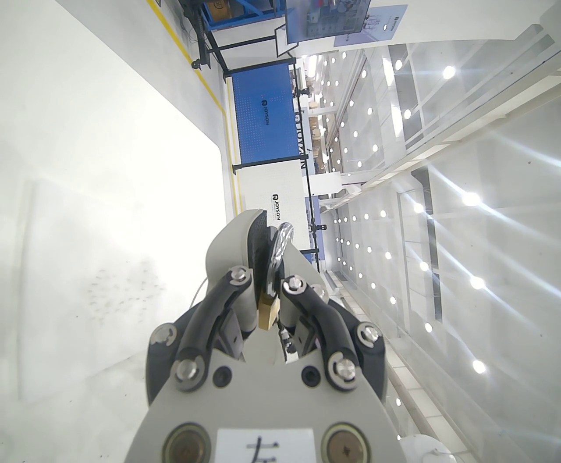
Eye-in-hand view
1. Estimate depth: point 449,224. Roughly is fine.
~169 in.
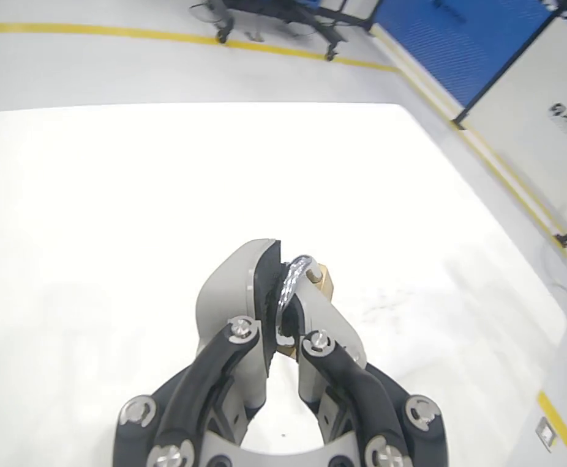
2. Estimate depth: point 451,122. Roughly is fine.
~112 in.
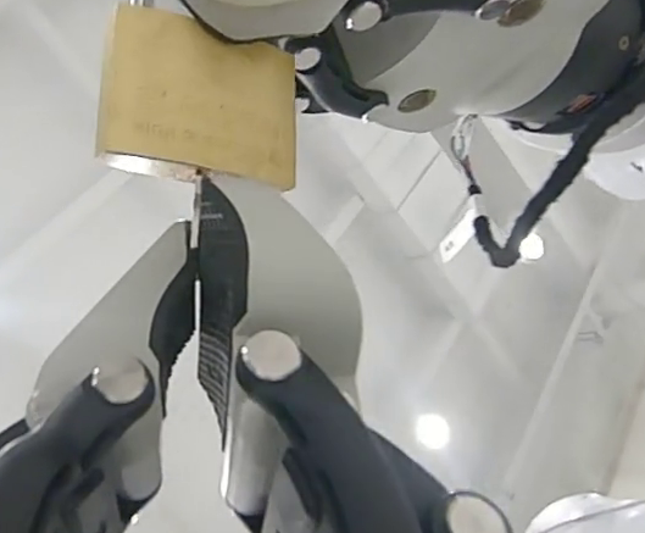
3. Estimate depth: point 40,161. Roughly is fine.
~170 in.
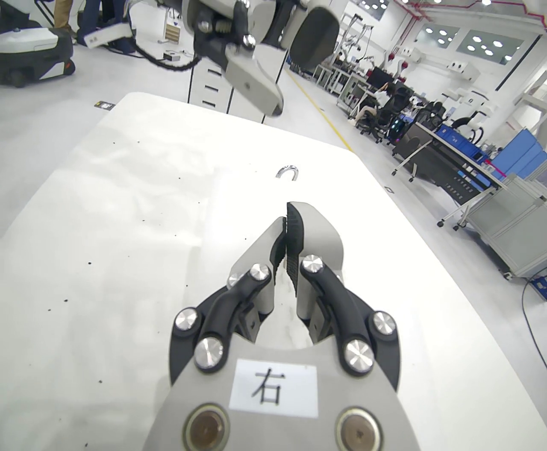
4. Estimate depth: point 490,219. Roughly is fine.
~86 in.
